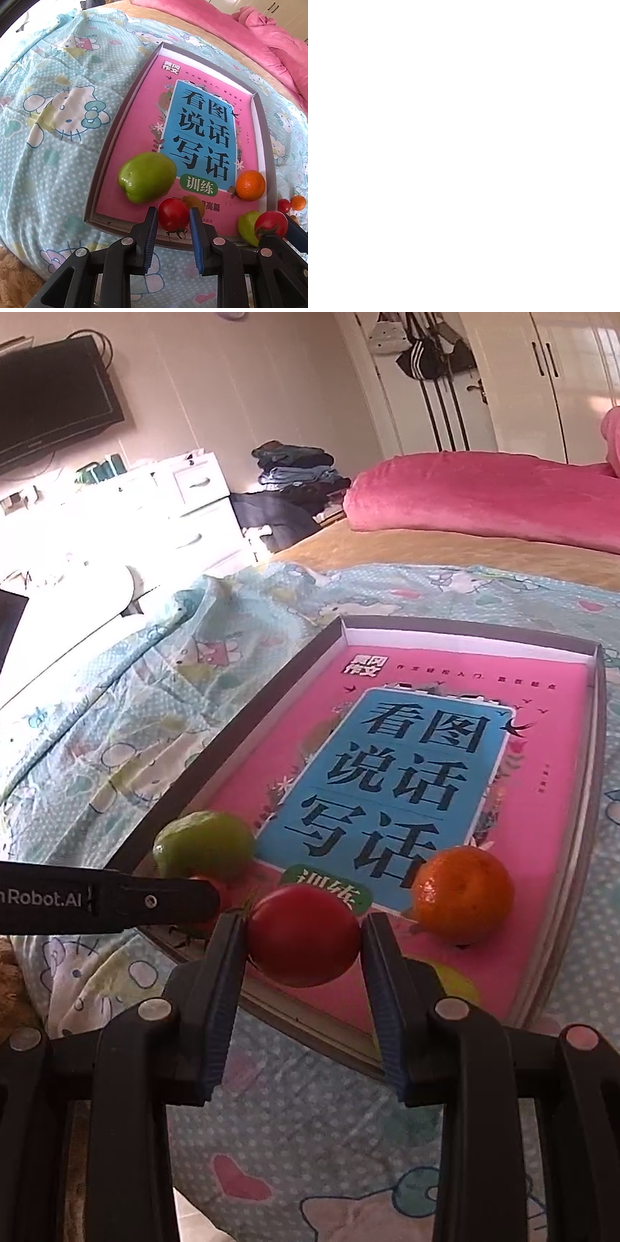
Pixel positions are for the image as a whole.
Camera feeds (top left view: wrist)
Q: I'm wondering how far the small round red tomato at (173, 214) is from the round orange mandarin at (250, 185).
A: Around 10.8 centimetres
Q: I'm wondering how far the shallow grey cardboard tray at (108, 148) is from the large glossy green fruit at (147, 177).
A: Around 5.1 centimetres
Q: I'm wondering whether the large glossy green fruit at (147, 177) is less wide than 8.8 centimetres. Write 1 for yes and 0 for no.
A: 1
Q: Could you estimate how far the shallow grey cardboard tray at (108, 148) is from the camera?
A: Around 13.5 centimetres
